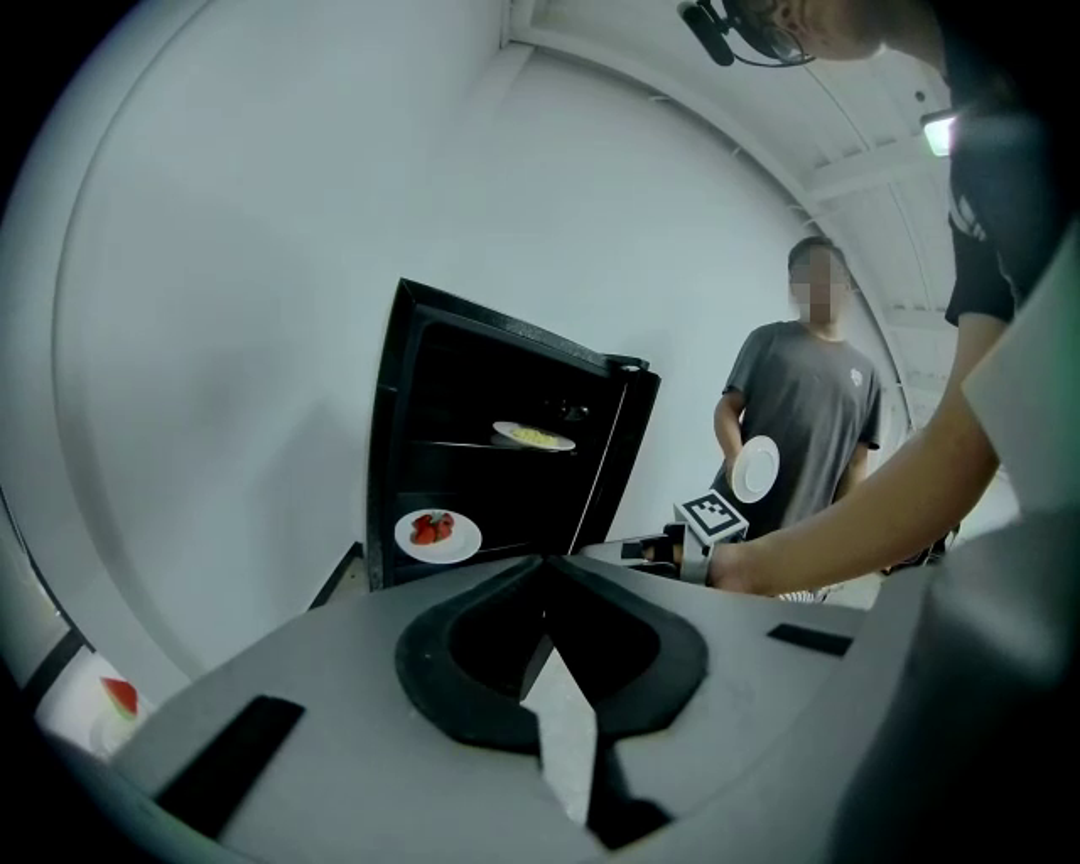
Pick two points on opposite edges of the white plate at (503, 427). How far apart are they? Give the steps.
True span: about 14.3 cm
Edge pixels: (495, 429), (574, 447)
Span in the image = sqrt((574 - 495)^2 + (447 - 429)^2) = 81 px
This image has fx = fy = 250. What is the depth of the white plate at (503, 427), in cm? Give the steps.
Depth = focal length * true span / span in the image = 250 * 14.3 / 81 = 44.1 cm
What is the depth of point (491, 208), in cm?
80.4
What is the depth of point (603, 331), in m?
1.04
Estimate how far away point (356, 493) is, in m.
0.90
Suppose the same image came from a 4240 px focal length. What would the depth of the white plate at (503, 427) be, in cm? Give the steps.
Depth = focal length * true span / span in the image = 4240 * 14.3 / 81 = 748.5 cm
